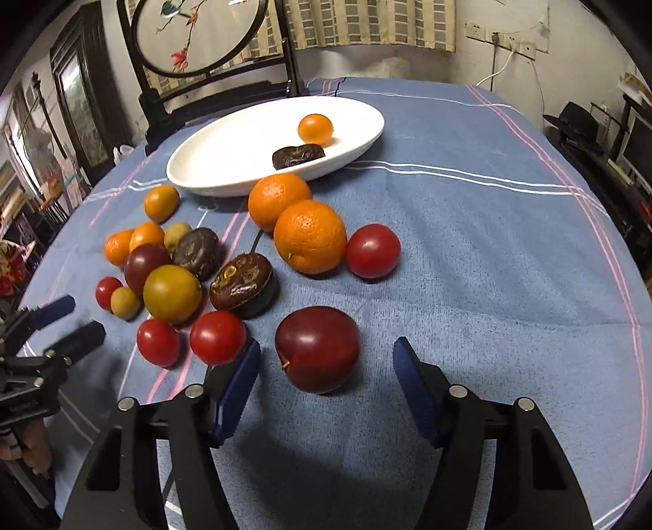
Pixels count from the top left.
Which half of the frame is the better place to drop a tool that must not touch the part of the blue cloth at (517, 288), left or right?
Left.
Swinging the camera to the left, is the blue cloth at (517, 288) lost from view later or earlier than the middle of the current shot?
Earlier.
